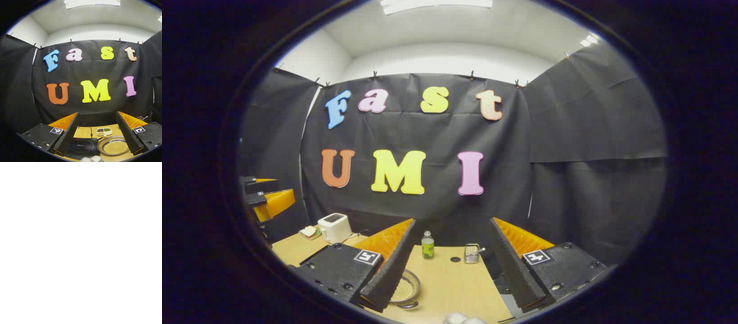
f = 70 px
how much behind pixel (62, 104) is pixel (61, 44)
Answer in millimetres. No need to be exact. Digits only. 128
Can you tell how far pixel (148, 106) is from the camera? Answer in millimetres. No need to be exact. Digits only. 648
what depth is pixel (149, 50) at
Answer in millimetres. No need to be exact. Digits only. 626
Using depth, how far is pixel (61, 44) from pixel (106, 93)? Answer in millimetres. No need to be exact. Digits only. 1058
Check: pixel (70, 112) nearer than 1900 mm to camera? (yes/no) yes
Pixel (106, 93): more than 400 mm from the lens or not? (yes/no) yes
